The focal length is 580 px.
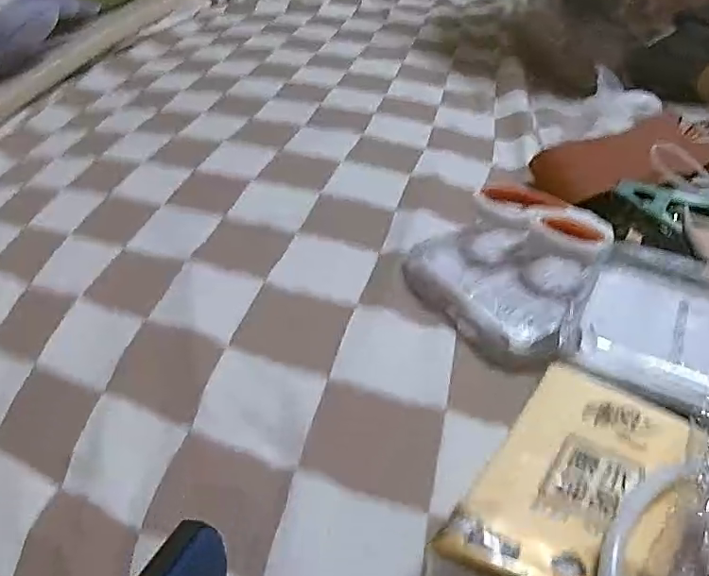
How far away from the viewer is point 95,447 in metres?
0.172

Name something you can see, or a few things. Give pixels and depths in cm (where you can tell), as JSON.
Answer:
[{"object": "clear plastic container", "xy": [706, 6]}, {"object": "yellow tissue pack", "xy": [569, 478], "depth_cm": 12.6}]

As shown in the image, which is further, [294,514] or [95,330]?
[95,330]

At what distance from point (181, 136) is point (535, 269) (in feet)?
0.806

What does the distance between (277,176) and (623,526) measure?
9.83 inches

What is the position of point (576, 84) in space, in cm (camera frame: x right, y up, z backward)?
(17.4, 17.2, -43.4)

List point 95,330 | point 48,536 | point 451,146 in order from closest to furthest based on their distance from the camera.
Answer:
1. point 48,536
2. point 95,330
3. point 451,146

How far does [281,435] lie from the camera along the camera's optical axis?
173mm

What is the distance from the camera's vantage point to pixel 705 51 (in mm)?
395

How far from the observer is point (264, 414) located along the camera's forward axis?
0.180 metres

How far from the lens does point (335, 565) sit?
0.138 meters

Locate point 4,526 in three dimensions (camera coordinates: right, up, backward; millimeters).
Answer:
(-114, -68, -148)

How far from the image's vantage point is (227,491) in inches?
6.21

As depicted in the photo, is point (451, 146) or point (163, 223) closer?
point (163, 223)

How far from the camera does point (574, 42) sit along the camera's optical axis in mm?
414

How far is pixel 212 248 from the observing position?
10.04 inches

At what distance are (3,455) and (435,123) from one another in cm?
30.9

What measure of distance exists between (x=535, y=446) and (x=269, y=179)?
216 mm
